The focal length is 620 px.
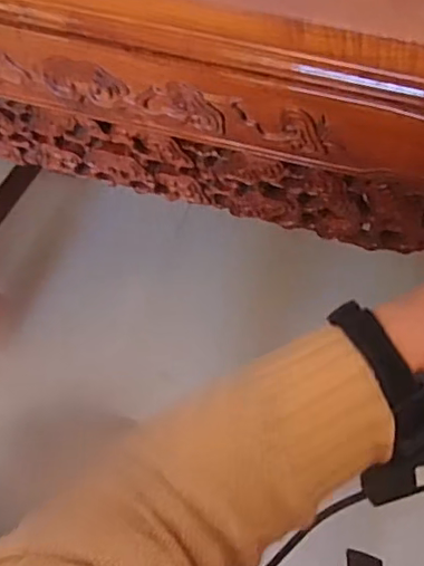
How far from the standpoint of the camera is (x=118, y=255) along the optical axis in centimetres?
130.3

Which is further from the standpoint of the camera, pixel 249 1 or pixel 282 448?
pixel 249 1

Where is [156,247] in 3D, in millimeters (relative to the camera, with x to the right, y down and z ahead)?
(-108, -78, 1305)

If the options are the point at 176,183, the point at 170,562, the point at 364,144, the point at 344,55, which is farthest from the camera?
the point at 176,183

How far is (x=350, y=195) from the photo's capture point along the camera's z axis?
1.594 ft

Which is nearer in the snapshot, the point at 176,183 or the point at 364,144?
the point at 364,144

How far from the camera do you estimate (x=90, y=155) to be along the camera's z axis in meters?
0.563

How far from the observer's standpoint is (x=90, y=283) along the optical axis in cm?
128.4

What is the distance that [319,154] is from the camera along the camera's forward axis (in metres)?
0.438

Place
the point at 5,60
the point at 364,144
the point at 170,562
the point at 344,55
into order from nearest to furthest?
the point at 170,562, the point at 344,55, the point at 364,144, the point at 5,60

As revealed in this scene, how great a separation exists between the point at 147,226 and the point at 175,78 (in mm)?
888

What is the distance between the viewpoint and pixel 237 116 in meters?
0.439

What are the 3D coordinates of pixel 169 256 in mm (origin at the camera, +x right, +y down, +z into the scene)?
(-82, -59, 1296)

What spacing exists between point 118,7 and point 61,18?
0.157 feet

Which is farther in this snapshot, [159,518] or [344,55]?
[344,55]

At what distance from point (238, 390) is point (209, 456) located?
0.123 feet

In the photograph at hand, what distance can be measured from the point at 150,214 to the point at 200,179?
2.601 feet

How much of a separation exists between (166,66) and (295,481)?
0.278 meters

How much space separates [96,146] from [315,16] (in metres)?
0.265

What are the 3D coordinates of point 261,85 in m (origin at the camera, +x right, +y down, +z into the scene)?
(0.034, -0.134, 0.410)

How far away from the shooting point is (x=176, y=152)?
1.688 ft

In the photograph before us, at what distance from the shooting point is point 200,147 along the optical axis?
0.501 meters

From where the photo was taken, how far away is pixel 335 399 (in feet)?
1.008
